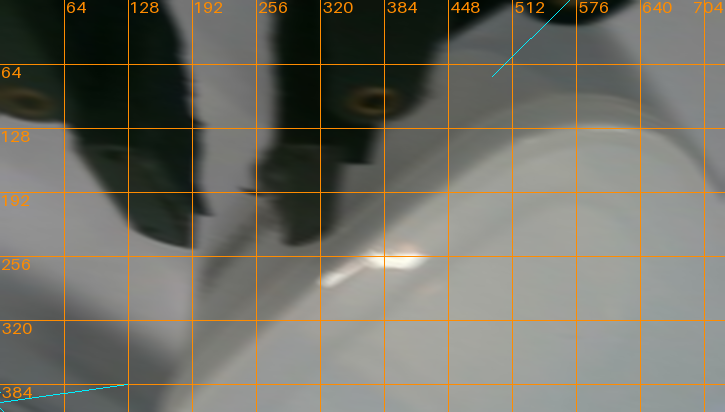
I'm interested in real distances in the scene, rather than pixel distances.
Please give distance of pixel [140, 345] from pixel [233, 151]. 7 centimetres
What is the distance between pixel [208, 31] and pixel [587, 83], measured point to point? 10 centimetres
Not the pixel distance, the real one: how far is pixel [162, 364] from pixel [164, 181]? 11 centimetres
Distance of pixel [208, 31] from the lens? 14 centimetres
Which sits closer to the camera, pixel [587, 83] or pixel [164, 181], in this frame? pixel [164, 181]
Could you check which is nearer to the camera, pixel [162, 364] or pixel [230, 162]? pixel [230, 162]
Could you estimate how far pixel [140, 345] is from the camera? 17 centimetres
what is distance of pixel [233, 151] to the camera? 15 centimetres
